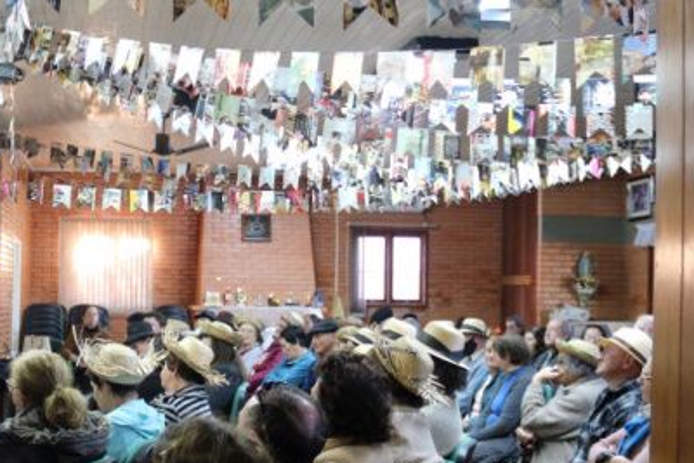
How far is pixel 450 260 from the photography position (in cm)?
1535

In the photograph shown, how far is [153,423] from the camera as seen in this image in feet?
12.6

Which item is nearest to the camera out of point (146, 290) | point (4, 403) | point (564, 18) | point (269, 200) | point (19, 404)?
point (19, 404)

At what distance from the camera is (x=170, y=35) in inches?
261

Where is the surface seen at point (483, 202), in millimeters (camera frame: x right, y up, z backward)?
(2138, 445, -15515)

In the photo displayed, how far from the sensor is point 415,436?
11.5ft

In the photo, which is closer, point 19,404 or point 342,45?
point 19,404

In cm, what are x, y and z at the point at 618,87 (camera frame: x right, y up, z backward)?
(154, 81, -577)

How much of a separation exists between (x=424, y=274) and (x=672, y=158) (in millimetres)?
14077

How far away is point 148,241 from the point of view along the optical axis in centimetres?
1403

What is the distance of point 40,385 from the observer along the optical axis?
10.6 feet

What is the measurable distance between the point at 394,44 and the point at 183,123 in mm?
2064

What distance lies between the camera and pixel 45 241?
13.6 metres

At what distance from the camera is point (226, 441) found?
1.63 m

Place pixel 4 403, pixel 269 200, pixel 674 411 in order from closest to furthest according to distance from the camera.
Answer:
pixel 674 411, pixel 4 403, pixel 269 200

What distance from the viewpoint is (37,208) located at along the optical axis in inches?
534

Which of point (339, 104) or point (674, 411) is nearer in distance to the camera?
point (674, 411)

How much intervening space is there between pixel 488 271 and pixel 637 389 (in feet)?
37.4

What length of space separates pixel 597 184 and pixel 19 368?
33.4 ft

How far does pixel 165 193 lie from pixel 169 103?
13.2ft

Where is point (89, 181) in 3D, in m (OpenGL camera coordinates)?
(-3.81, 0.76, -13.68)

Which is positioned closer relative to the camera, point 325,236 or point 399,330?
point 399,330

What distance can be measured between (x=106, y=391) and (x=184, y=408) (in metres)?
0.50
